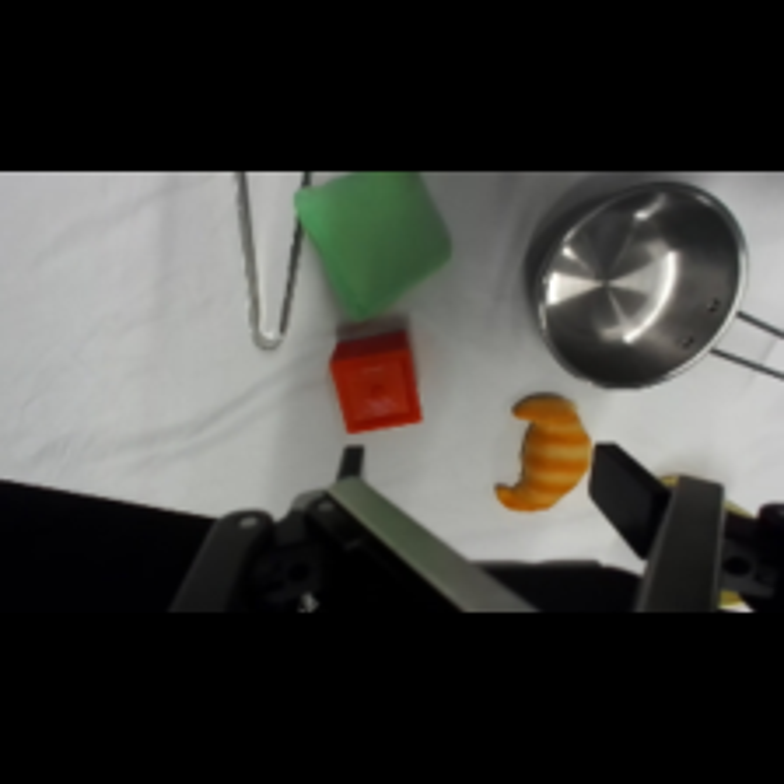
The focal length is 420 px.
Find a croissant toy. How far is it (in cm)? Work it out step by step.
Location: (547, 453)
Edge pixels: (535, 507), (559, 398)
Size in pixels = √((559 − 535)² + (507 − 398)²) = 112 px
True size ≈ 9.9 cm
Depth = focal length × true size ÷ size in pixels = 420 × 9.9 ÷ 112 = 37.1 cm
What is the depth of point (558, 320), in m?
0.322
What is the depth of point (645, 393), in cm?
35.3
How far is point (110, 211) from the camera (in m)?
0.296
